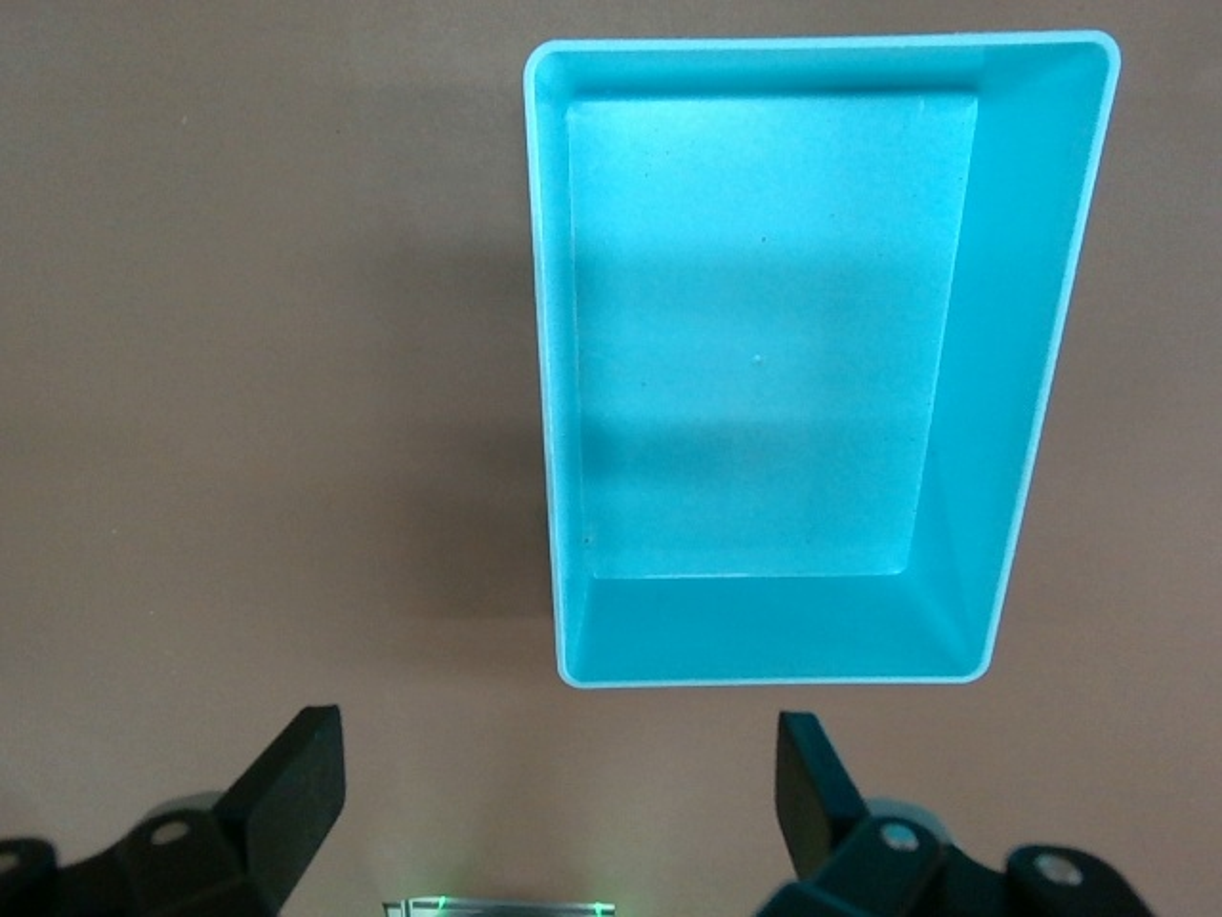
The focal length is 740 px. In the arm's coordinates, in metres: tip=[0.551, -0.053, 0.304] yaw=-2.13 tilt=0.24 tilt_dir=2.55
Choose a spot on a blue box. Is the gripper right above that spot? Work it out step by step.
Blue box: at (808, 243)
Going straight down, the gripper lands at: (596, 381)
Gap right in the picture ≈ 0.123 m
Gap up in the picture ≈ 0.081 m
Picture right, in the arm's axes = (cos(yaw), sin(yaw)) = (cos(-2.13), sin(-2.13)) = (-0.531, -0.848)
Picture up, in the arm's axes = (-sin(yaw), cos(yaw)) = (0.848, -0.531)
Move = gap right * picture right + gap up * picture up = 0.123 * (-0.531, -0.848) + 0.081 * (0.848, -0.531) = (0.003, -0.147) m
New position = tip + move = (0.551, -0.053) + (0.003, -0.147) = (0.554, -0.200) m
Distance to move = sqrt(0.003^2 + (-0.147)^2) = 0.147 m
Lined up (within 0.02 m)? 0.147 >= 0.02, so no
